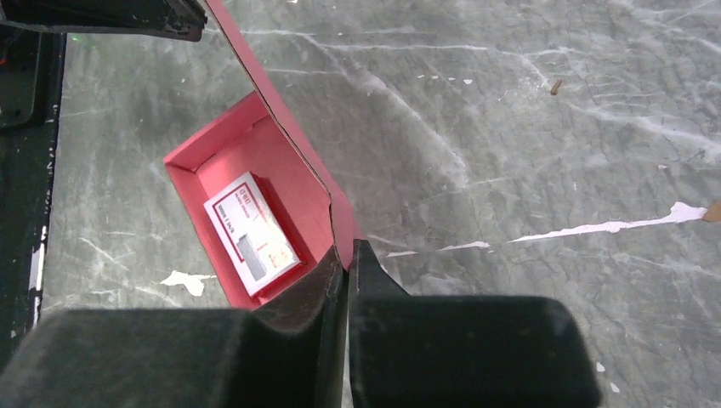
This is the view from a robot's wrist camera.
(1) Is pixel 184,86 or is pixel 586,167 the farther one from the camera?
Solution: Pixel 184,86.
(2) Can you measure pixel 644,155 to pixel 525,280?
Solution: 0.094 metres.
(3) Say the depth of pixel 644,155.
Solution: 0.199 metres.
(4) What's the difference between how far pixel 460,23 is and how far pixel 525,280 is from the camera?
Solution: 0.038 metres.
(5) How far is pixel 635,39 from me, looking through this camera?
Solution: 0.212 metres.
